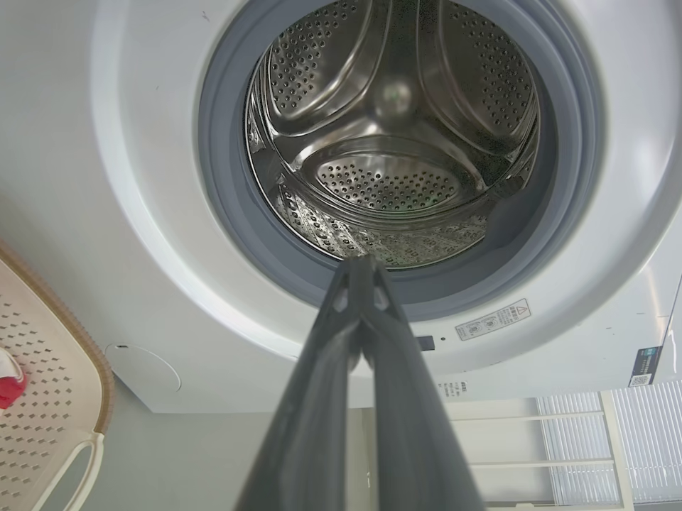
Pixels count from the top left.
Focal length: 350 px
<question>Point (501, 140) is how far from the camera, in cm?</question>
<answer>Roughly 63.7 cm from the viewpoint.</answer>
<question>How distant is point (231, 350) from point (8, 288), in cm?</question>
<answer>My estimate is 23.0 cm.</answer>
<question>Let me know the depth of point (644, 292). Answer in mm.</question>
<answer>The camera is 312 mm from point (644, 292).</answer>
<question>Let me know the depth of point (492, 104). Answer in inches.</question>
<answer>It's roughly 23.8 in from the lens.</answer>
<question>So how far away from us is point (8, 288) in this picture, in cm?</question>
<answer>Point (8, 288) sits about 35.3 cm away.</answer>
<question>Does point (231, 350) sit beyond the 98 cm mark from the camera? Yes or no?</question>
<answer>no</answer>
